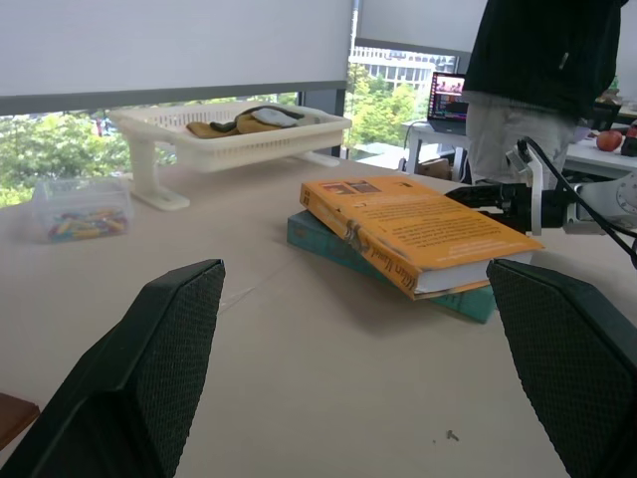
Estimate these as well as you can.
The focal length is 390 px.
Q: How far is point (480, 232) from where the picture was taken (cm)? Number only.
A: 37.9
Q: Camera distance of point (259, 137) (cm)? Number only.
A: 59.7
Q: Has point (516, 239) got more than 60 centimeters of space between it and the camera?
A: no
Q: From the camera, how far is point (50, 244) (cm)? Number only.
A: 41.4
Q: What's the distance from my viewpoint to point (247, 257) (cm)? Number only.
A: 42.3
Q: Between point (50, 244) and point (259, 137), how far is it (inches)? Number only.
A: 12.3
